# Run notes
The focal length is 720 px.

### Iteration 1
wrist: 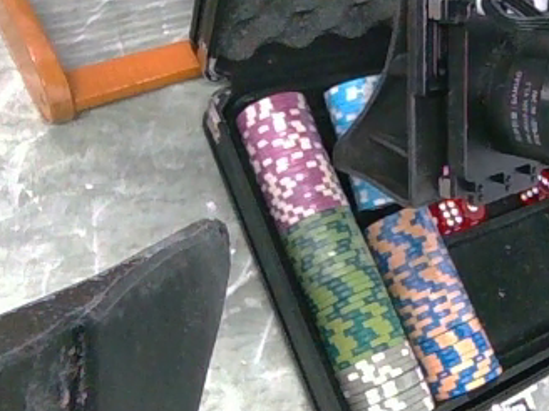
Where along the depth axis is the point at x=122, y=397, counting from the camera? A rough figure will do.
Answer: Approx. 0.11 m
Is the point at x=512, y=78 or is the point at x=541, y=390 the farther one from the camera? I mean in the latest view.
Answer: The point at x=541, y=390

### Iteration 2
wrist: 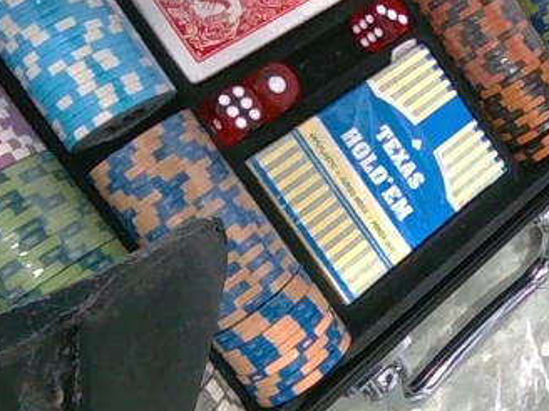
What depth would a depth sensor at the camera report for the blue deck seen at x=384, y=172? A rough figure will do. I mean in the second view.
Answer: Approx. 0.28 m

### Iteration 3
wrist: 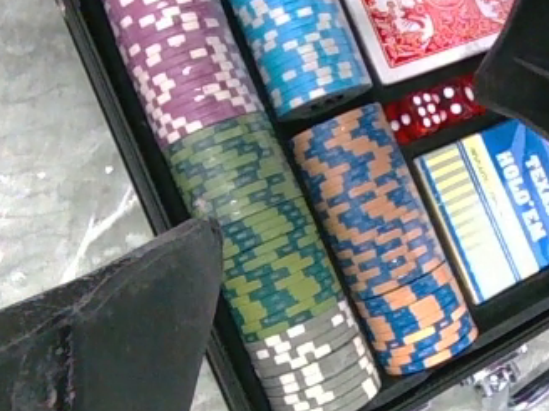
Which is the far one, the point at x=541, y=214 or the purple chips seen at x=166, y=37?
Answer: The point at x=541, y=214
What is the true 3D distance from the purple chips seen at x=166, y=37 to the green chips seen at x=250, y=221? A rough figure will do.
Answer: Approx. 0.07 m
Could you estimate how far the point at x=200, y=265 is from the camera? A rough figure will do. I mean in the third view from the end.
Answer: Approx. 0.14 m
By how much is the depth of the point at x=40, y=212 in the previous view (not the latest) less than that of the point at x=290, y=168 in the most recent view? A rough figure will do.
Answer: 0.04 m
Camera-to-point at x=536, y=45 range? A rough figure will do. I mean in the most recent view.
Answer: Approx. 0.24 m
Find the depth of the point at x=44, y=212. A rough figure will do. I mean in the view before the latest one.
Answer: Approx. 0.23 m
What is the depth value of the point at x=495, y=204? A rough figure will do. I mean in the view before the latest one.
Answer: Approx. 0.29 m
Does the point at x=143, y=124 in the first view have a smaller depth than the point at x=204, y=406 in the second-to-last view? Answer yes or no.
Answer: No
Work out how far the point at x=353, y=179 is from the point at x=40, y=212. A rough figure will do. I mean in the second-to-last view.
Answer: Approx. 0.11 m
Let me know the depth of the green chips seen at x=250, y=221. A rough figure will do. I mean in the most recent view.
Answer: Approx. 0.26 m
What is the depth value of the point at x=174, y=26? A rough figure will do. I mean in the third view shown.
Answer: Approx. 0.26 m
